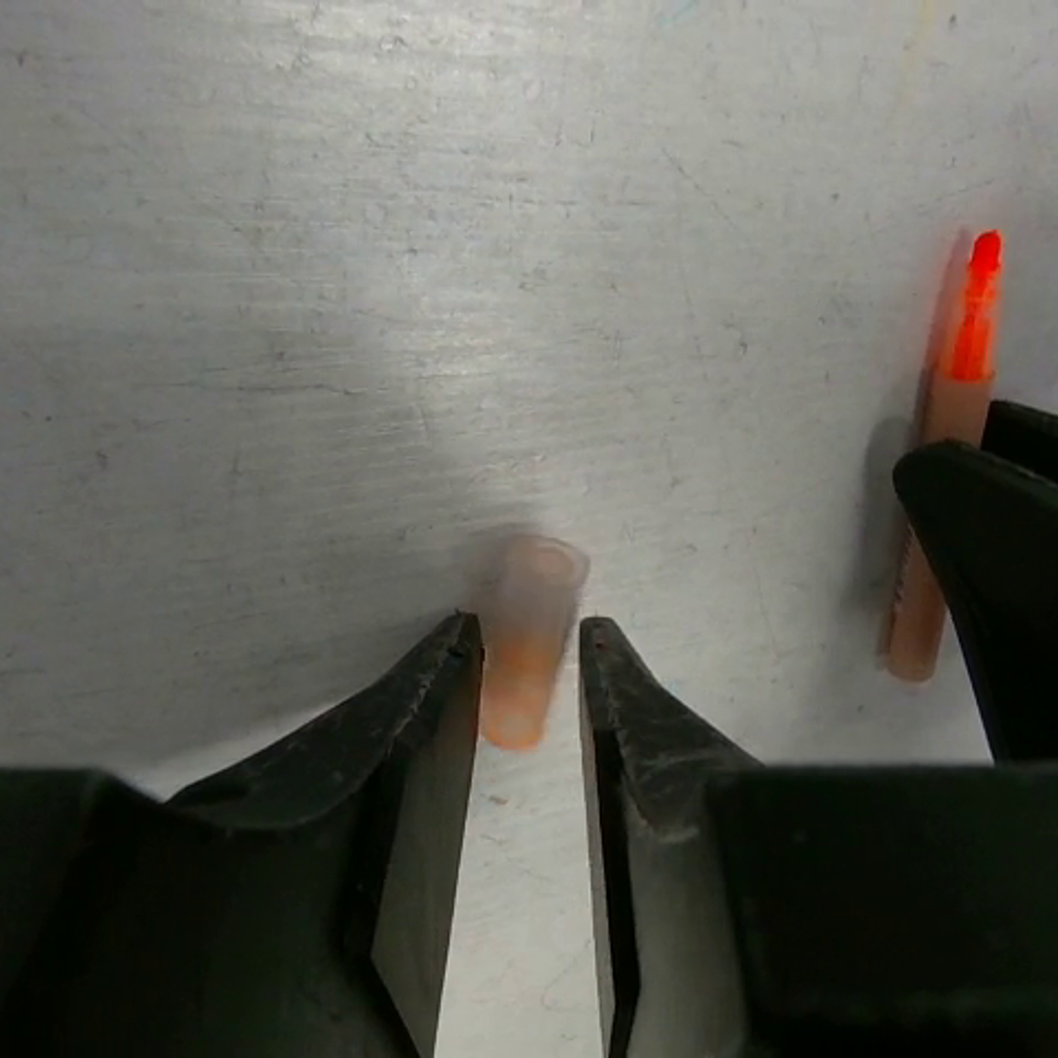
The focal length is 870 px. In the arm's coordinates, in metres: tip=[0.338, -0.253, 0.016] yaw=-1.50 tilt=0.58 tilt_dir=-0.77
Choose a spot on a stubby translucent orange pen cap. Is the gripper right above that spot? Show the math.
Stubby translucent orange pen cap: pixel (532, 613)
Spot straight below the gripper: (515, 621)
Gap right in the image: about 0.003 m
Gap up in the image: about 0.001 m
Image right, in the arm's axes = (cos(yaw), sin(yaw)) = (cos(-1.50), sin(-1.50)) = (0.071, -0.997)
Image up, in the arm's axes = (-sin(yaw), cos(yaw)) = (0.997, 0.071)
Move = gap right * image right + gap up * image up = 0.003 * (0.071, -0.997) + 0.001 * (0.997, 0.071) = (0.001, -0.003) m
Goal = tip + move = (0.338, -0.253) + (0.001, -0.003) = (0.339, -0.256) m
Length of the move = sqrt(0.001^2 + (-0.003)^2) = 0.003 m
Lined up (within 0.02 m)? 0.003 < 0.02, so yes
